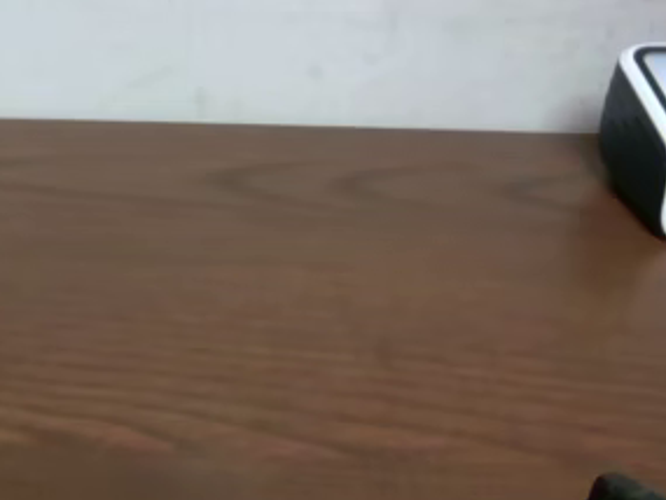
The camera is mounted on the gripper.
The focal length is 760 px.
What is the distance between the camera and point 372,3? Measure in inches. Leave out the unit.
22.0
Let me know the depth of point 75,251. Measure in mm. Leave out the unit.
437
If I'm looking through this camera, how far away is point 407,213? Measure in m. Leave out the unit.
0.505
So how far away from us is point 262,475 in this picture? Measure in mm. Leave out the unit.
309
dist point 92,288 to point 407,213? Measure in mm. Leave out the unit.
210
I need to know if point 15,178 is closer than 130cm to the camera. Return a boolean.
true
